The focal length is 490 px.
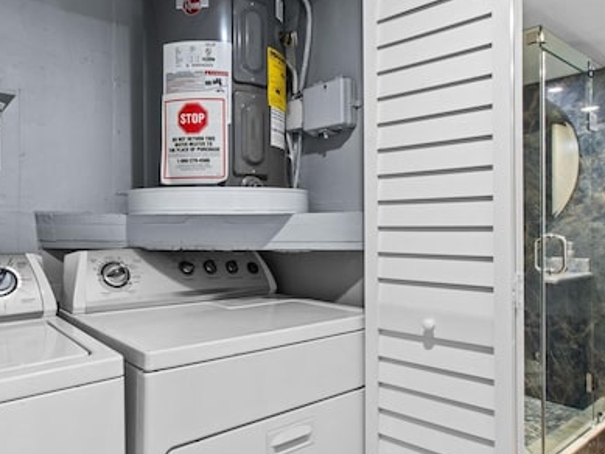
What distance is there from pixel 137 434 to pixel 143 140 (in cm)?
115

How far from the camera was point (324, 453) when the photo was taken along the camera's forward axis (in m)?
1.30

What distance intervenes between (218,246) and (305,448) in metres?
0.63

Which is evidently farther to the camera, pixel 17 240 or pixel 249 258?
pixel 249 258

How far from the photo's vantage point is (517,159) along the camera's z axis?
1176 mm

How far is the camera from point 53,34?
1644 millimetres

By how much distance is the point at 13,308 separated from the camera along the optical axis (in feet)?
4.24

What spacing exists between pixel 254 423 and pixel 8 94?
109cm

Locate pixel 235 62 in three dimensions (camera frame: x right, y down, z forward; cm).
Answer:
(-21, -51, 153)

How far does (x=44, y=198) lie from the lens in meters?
1.62

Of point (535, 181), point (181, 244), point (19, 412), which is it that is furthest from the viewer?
point (535, 181)

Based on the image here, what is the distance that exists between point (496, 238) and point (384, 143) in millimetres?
405

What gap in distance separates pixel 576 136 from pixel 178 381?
2.58 m

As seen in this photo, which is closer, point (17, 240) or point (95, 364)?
point (95, 364)

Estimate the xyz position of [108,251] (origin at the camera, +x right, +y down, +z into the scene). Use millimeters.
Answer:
(-607, 75, 1509)

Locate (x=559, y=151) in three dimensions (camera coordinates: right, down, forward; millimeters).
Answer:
(1280, -377, 2545)

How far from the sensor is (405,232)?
135 cm

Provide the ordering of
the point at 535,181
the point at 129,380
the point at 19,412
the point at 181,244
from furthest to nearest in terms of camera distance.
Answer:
1. the point at 535,181
2. the point at 181,244
3. the point at 129,380
4. the point at 19,412

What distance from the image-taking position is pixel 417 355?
132 cm

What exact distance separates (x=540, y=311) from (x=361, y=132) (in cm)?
136

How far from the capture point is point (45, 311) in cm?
134

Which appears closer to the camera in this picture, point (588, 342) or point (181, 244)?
point (181, 244)

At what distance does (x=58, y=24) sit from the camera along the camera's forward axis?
5.42 feet
